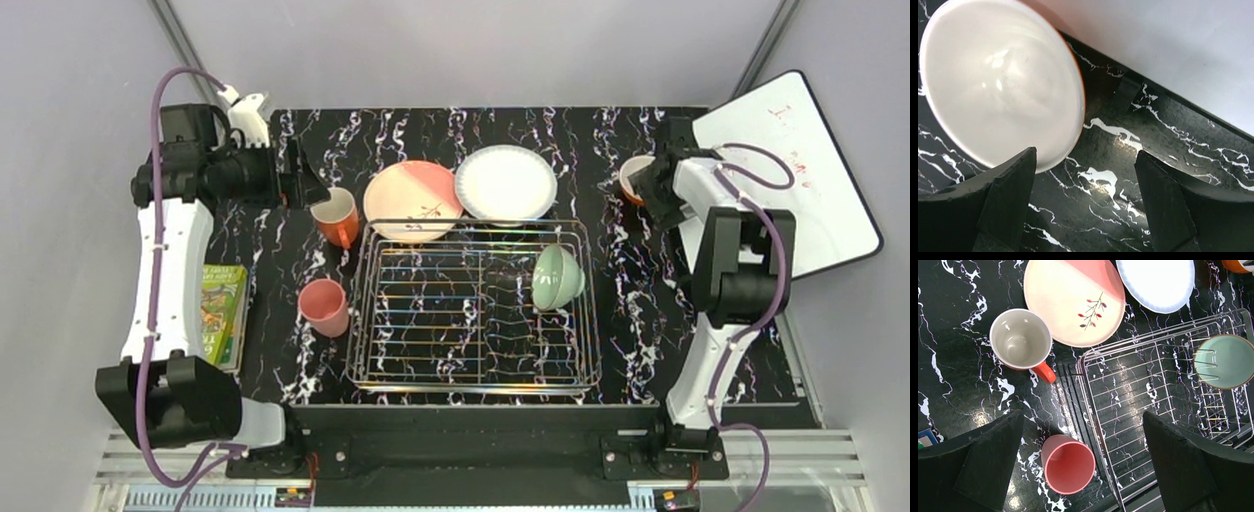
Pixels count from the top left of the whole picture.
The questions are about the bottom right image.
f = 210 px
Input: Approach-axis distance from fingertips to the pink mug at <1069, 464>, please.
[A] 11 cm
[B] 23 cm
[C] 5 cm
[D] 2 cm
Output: C
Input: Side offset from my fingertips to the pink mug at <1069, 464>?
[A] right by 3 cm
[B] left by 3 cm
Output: B
